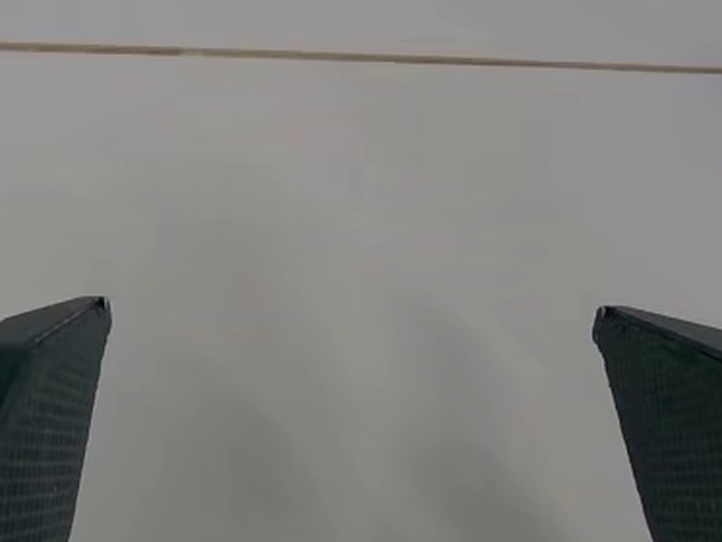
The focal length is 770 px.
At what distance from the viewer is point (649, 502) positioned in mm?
90

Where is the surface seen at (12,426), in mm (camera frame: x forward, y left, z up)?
(65, 31, -14)

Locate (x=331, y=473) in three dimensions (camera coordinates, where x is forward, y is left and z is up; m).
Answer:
(0.129, 0.005, -0.034)

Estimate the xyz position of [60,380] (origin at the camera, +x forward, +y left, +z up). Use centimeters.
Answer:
(8.0, 3.3, -1.2)

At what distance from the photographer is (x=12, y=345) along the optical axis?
0.071 meters

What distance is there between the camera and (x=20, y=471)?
6.7 centimetres

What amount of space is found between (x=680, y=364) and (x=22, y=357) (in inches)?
2.66

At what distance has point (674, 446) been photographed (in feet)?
0.278

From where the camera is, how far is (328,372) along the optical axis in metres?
0.147

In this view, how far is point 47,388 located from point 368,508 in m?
0.065

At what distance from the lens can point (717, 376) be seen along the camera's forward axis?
77mm

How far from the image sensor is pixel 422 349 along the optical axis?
15.2 centimetres

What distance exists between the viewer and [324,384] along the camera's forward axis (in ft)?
0.472

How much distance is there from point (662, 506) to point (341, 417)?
6.4 cm

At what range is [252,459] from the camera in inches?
5.06
